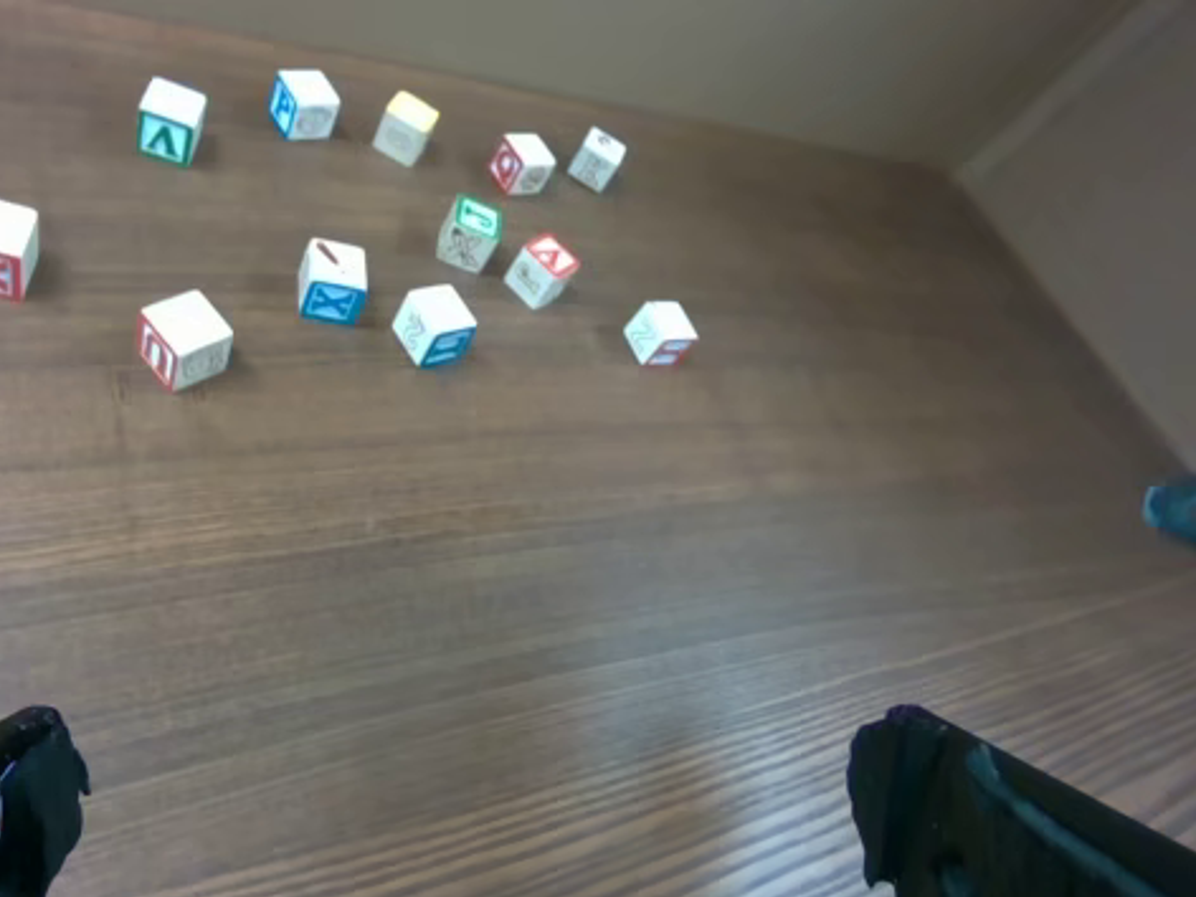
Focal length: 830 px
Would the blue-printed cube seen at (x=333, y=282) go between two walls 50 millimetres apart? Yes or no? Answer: yes
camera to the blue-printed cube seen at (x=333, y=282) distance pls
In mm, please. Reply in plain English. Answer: The blue-printed cube seen at (x=333, y=282) sits 423 millimetres from the camera.
